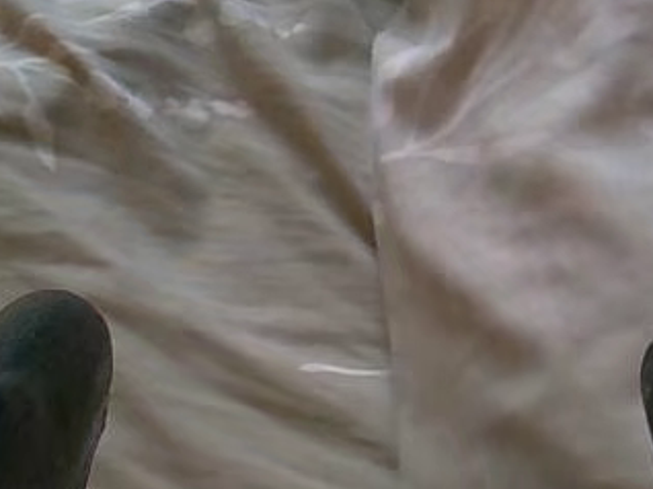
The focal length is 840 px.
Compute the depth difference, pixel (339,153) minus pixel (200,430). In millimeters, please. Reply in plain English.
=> Pixel (339,153) sits 51 mm further back.
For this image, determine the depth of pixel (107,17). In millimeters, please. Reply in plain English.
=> Looks like 308 mm.
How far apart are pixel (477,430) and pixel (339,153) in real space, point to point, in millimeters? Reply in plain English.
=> My estimate is 125 mm.
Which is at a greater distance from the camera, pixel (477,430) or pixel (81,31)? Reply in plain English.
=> Pixel (81,31) is further away.
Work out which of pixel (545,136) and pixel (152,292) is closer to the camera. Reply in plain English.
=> It looks like pixel (545,136) is nearer.
